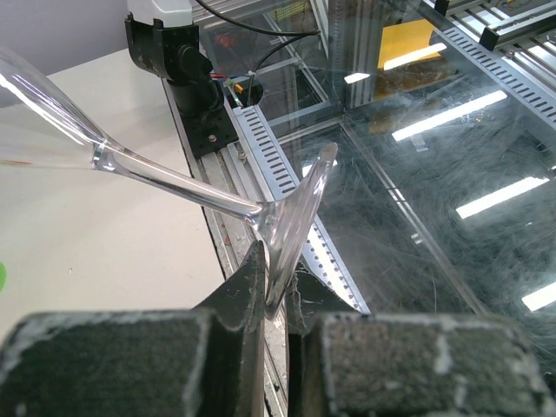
Is the point at 52,46 nearer the camera than the point at 431,225 is? Answer: no
How far away does the point at 520,271 sit from the point where this was shot? Use a full sentence. Answer: Seen from the camera, the point at 520,271 lies at a depth of 35.3 cm.
Identify whichever of the point at 86,72 and the point at 541,328 lies farther from the camera. Use a full sentence. Answer: Of the pair the point at 86,72 and the point at 541,328, the one farther out is the point at 86,72.
Tell me the distance between the camera and the point at 493,177. Use a full sentence. Answer: The image puts the point at 493,177 at a depth of 41.6 cm.
